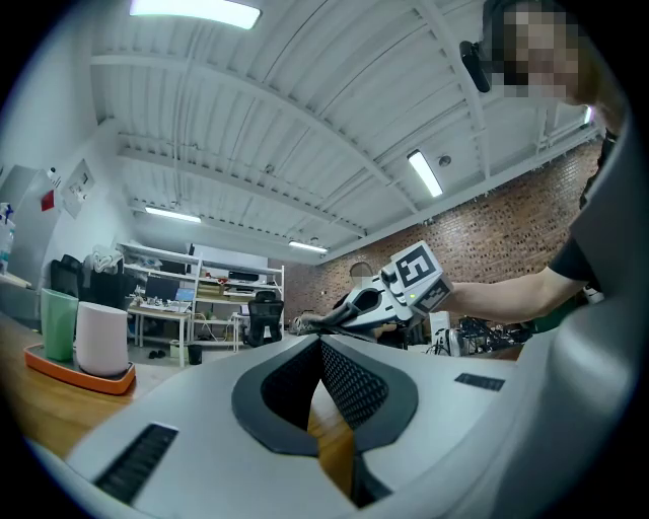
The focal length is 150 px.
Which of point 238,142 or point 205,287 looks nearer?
point 238,142

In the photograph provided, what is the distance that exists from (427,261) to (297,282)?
22.173 feet

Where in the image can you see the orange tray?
(82, 376)

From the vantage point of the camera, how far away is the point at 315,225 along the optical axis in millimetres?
4243

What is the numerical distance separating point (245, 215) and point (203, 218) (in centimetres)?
119.7

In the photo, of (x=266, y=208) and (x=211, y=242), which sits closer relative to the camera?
(x=266, y=208)

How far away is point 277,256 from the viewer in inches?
210.41

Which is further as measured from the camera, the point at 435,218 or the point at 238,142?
the point at 435,218

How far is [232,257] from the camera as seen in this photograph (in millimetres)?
4837

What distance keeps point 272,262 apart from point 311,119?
5.01 metres

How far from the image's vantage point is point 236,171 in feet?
7.40

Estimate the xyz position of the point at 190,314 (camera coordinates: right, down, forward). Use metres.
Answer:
(-2.764, 1.213, 2.504)

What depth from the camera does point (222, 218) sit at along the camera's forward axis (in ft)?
11.67

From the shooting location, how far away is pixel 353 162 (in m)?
2.29

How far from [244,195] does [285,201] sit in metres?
0.87

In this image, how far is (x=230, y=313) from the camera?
332.1cm

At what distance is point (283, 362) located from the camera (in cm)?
7.3

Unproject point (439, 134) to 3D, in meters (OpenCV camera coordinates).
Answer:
(1.835, -1.923, 1.635)
